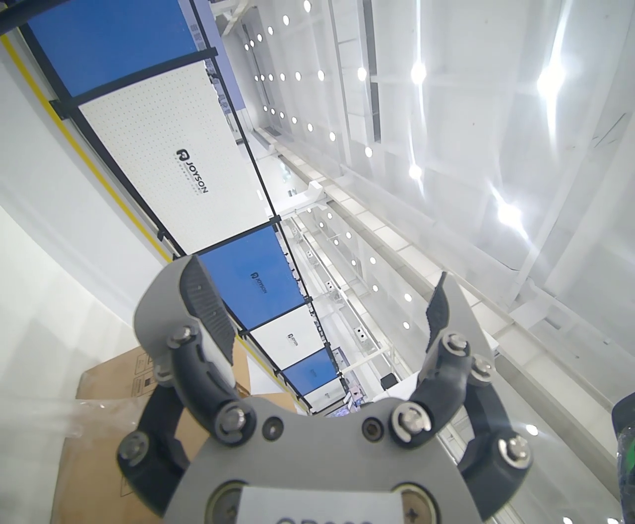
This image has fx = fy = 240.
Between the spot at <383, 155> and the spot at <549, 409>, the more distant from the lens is the spot at <383, 155>.
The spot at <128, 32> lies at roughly 1.40 m from the camera.
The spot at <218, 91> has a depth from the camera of 1.86 m.
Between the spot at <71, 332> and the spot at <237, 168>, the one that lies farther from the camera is the spot at <237, 168>.
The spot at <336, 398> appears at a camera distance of 5.70 m.
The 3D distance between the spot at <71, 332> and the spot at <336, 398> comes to 6.26 m.
